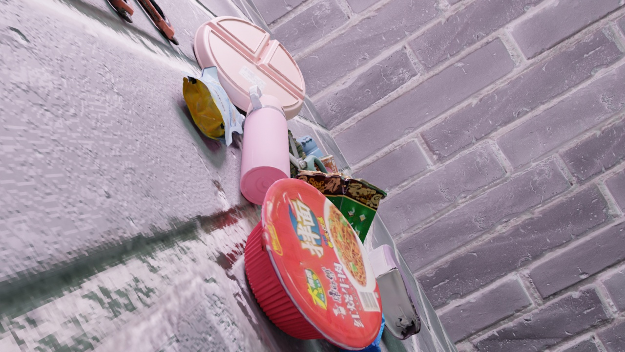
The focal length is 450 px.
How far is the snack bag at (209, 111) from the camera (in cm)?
62.9
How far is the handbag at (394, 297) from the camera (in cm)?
95.7
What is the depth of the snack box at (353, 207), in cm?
69.7
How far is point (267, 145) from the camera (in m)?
0.602
